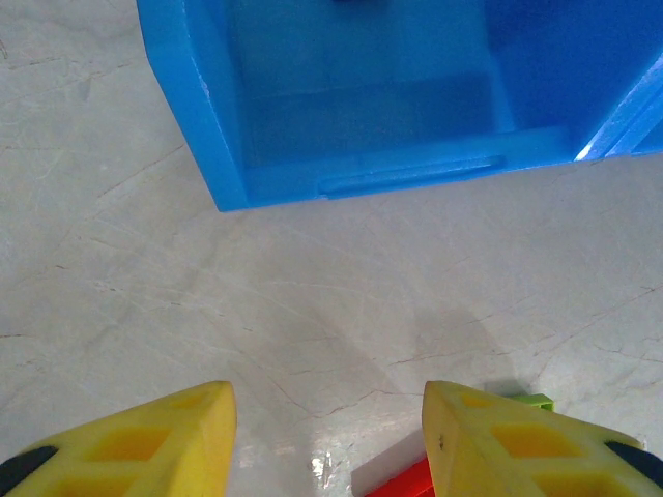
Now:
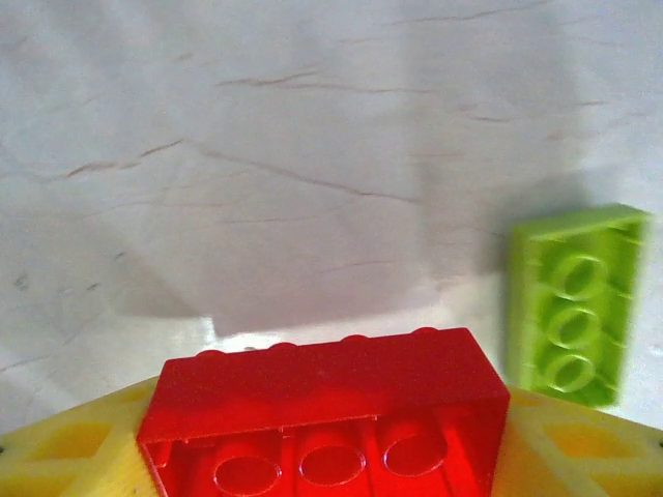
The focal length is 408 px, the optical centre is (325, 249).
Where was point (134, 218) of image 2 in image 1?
[357, 427]
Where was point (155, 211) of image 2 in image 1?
[366, 422]
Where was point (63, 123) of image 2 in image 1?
[329, 393]
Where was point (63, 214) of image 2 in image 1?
[328, 431]
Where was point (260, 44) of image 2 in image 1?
[403, 347]
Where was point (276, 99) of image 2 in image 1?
[411, 366]
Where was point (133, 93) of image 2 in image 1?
[355, 376]
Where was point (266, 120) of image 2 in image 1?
[409, 375]
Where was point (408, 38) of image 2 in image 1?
[460, 332]
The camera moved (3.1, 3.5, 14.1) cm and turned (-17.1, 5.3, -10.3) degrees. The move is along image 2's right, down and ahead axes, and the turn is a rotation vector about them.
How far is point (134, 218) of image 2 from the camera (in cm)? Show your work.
Match in image 1: (357, 427)
Lens distortion: small
Without the rotation = (357, 427) rotated by (17.1, -5.3, 10.3) degrees = (299, 295)
Shift in x = 299 - 134 = 165 px
Pixels from centre = 299 - 325 = -26 px
Depth = (focal length * move right - pixels from centre * move ahead) / shift = (408 * 3.1 - (-26) * 14.1) / 165 = (1264.8 - (-366.6)) / 165 = 1631.4 / 165 = 9.9 cm
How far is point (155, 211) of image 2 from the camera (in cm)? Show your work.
Match in image 1: (366, 422)
Lens distortion: small
Without the rotation = (366, 422) rotated by (17.1, -5.3, 10.3) degrees = (308, 292)
Shift in x = 308 - 155 = 153 px
Pixels from centre = 308 - 325 = -17 px
Depth = (focal length * move right - pixels from centre * move ahead) / shift = (408 * 3.1 - (-17) * 14.1) / 153 = (1264.8 - (-239.7)) / 153 = 1504.5 / 153 = 9.8 cm
